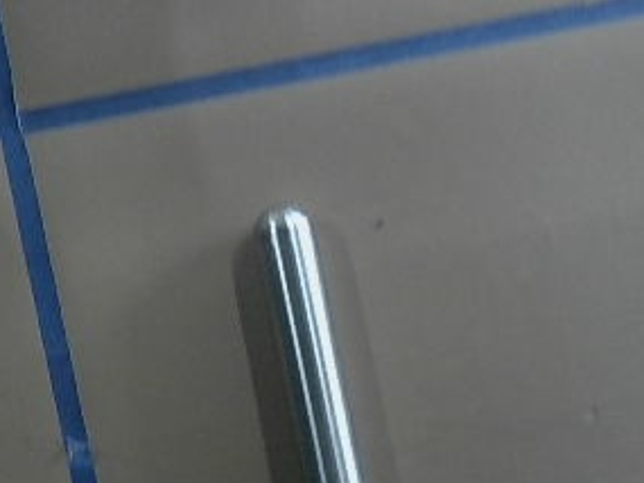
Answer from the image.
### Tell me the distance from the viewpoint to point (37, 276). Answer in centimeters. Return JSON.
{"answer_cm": 41.7}

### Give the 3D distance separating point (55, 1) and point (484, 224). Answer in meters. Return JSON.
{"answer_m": 0.191}

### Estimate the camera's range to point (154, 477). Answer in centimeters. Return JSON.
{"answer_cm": 42.2}

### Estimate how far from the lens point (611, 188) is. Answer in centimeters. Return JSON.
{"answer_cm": 41.7}

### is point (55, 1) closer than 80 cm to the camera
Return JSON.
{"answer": true}

